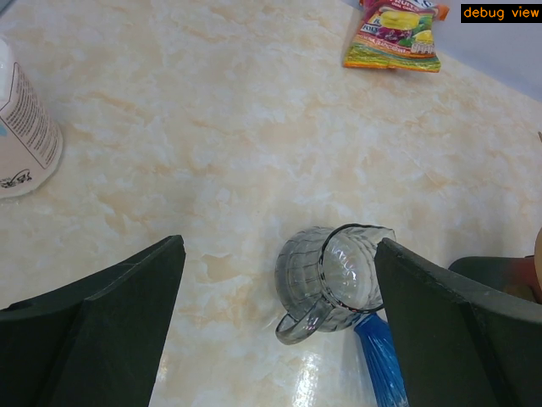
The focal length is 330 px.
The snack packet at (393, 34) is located 43.1 centimetres from the end effector's fingertips.
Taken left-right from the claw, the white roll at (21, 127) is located 20.4 centimetres to the left.
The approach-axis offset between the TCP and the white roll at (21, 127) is 13.0 centimetres.
